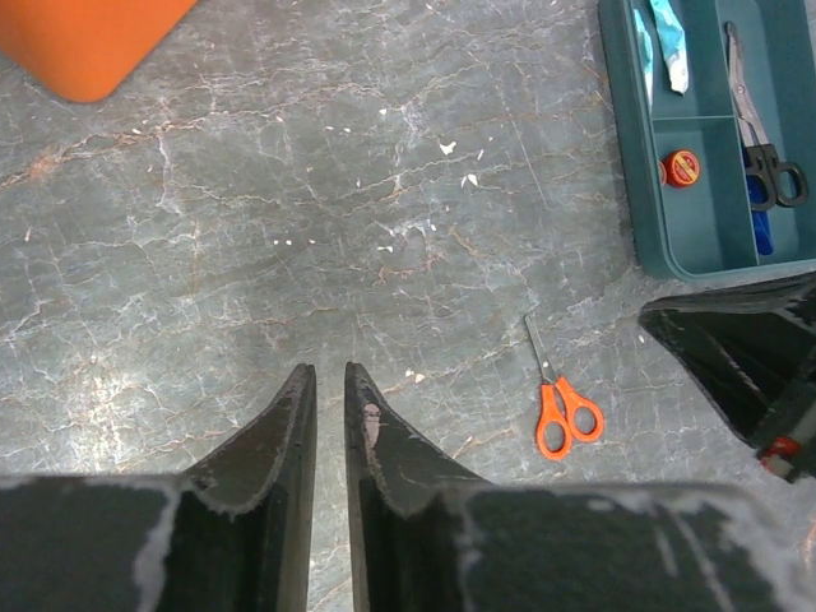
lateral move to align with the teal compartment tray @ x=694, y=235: 0.254m right.
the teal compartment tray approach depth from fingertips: 0.201m.
